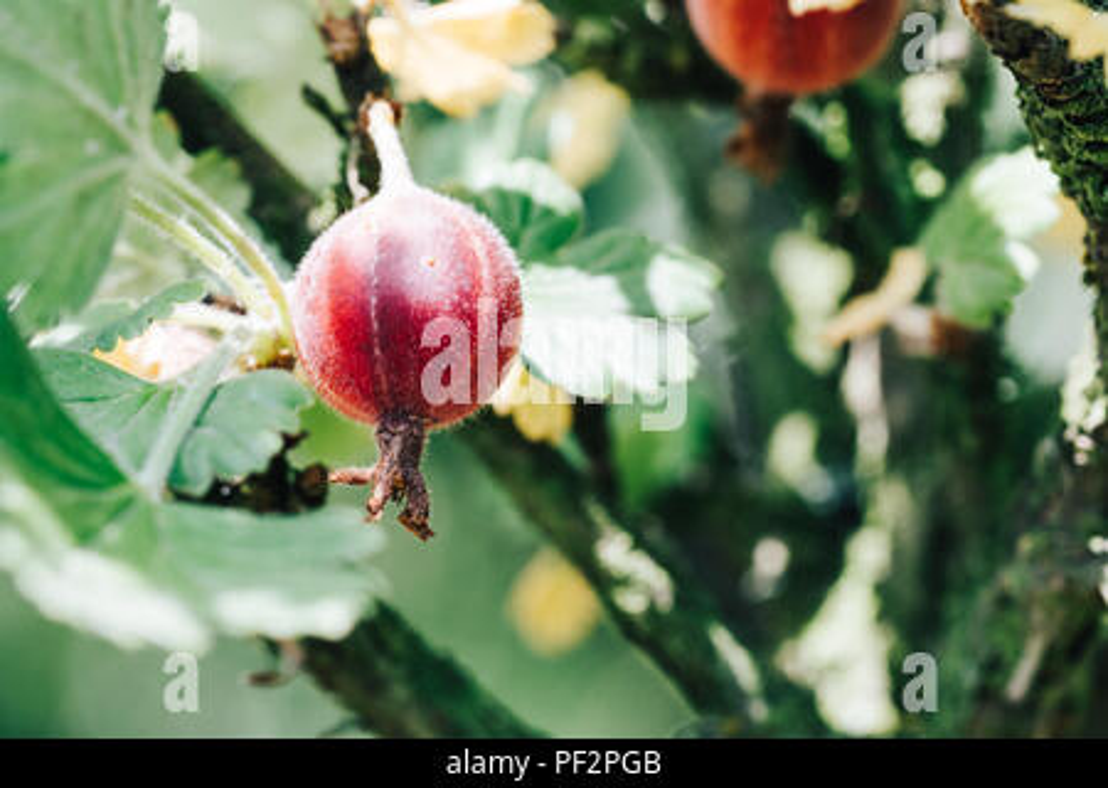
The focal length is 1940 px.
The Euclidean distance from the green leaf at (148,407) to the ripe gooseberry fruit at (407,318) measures 1 inch.
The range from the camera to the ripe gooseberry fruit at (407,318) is 6 inches.
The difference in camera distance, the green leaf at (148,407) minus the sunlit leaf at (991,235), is -1 inch.
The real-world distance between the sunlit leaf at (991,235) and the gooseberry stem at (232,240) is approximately 3 inches.
